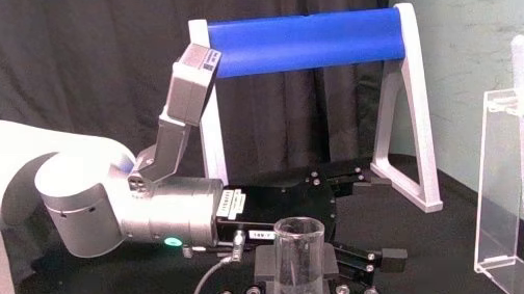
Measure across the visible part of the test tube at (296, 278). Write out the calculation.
True size ≈ 1.8 cm
Opposite edges: (273, 278), (323, 278)
Size in the image = 323 − 273 = 50 px
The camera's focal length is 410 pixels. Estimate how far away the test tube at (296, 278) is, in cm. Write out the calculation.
Depth = focal length × true size ÷ size in the image = 410 × 1.8 ÷ 50 = 14.8 cm
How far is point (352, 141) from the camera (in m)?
0.877
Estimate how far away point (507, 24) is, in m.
0.850
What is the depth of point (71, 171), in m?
0.332
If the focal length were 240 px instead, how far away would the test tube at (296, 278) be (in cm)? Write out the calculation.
Depth = focal length × true size ÷ size in the image = 240 × 1.8 ÷ 50 = 8.6 cm
